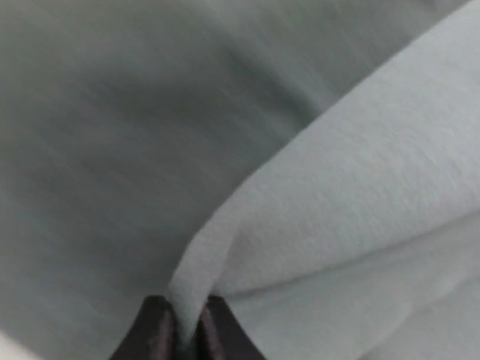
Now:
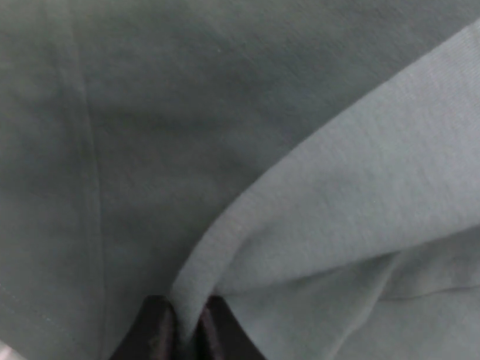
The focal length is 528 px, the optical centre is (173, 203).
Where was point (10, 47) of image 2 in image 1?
out of view
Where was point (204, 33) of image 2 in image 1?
out of view
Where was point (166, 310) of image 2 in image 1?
on the gripper
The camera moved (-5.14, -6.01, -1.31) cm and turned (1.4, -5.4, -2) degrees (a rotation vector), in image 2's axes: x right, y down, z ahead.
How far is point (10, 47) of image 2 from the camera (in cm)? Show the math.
Match in image 1: out of view, so can't triangulate
Estimated depth ≈ 17.7 cm
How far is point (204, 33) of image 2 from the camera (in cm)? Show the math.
Match in image 1: out of view, so can't triangulate
Estimated depth ≈ 17.2 cm
